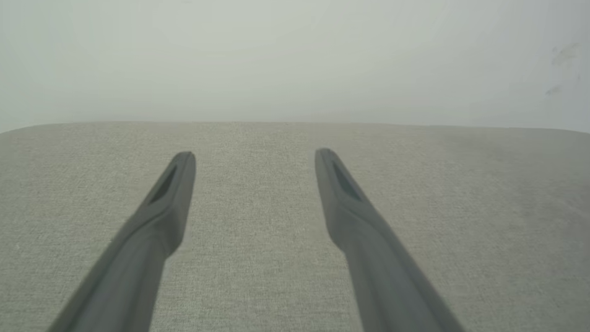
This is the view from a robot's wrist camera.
Along the camera's viewing axis, the surface at <563, 47> is 0.694 m out.
The surface at <132, 152> is at a depth of 0.383 m.
Relative to the surface at <152, 251>, the surface at <304, 76> is further back by 0.574 m.
In this image, the depth of the surface at <83, 104> is roughly 0.613 m.
The surface at <6, 272> and the surface at <334, 19> differ in depth, and the closer of them is the surface at <6, 272>.
The Euclidean distance from the surface at <132, 152> to the surface at <6, 272> measures 0.189 m.
